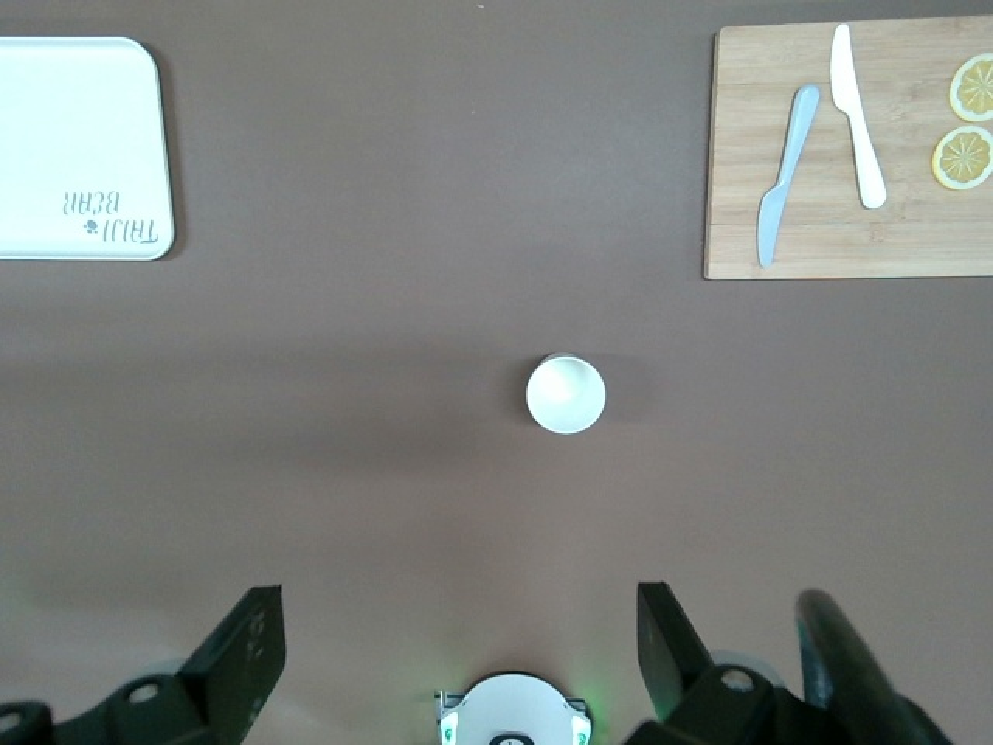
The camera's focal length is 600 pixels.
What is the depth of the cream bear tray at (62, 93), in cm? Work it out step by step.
Real size ~ 22.4 cm
Edges: (87, 38), (87, 259)
Size in the image = 259 - 38 = 221 px
Depth = focal length * real size / size in the image = 600 * 22.4 / 221 = 60.8 cm
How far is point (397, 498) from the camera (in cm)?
70.1
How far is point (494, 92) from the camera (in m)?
0.602
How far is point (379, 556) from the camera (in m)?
0.718
